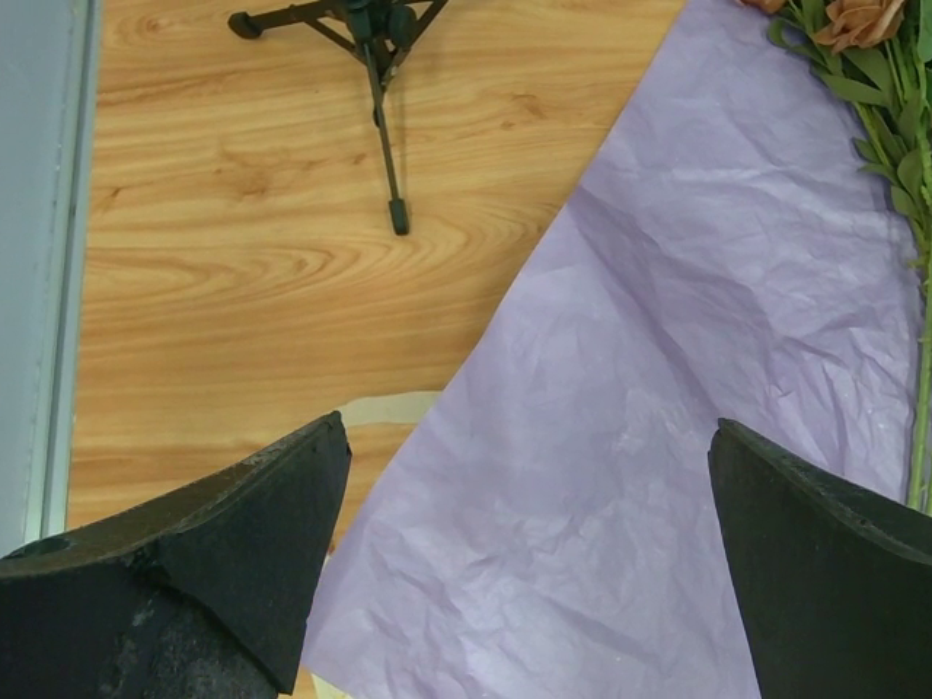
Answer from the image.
(1) Which half of the photo, right or left, would you crop off to get rid of the leafy peach rose branch at (923, 61)?
(A) right (B) left
Solution: A
(2) Which side edge of the image, left or right, would the leafy peach rose branch at (923, 61) reach if pushed sideways along the longest route out?
(A) left (B) right
Solution: A
